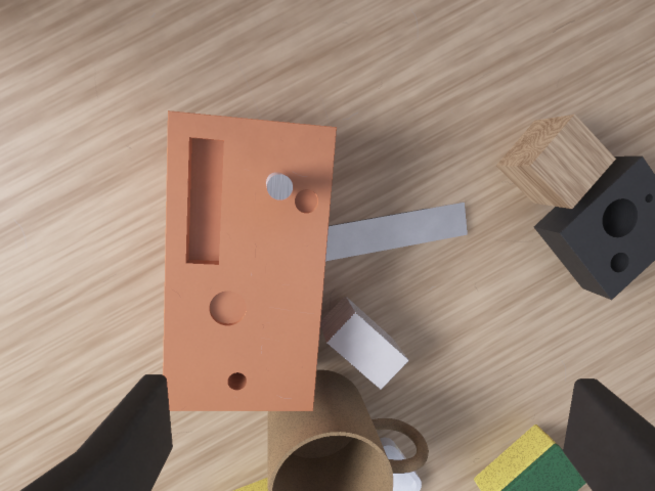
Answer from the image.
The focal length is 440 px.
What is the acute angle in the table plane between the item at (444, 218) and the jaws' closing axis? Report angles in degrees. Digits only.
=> 10
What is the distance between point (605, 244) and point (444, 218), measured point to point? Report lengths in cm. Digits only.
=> 14
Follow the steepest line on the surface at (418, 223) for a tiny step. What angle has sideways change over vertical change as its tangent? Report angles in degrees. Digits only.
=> 90
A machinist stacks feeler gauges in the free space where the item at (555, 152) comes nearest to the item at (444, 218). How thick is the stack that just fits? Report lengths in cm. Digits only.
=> 5
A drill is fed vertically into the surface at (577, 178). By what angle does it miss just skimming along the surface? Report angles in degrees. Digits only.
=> 90
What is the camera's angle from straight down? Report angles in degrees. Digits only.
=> 13
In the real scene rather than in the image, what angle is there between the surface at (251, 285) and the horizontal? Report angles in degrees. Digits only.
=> 0
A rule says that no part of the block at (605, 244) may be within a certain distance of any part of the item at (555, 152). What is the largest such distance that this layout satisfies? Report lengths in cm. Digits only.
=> 2
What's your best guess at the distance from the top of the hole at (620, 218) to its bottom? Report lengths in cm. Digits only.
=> 3
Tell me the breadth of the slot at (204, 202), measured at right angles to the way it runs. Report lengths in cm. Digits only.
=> 2
